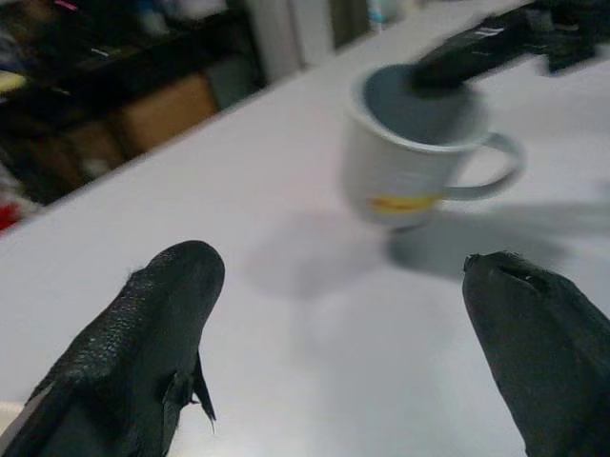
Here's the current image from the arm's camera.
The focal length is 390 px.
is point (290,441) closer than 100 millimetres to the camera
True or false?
false
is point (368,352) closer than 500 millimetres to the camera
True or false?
true
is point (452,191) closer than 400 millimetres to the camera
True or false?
true
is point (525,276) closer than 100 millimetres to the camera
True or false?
true
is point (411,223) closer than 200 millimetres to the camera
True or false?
false
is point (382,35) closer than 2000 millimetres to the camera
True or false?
true
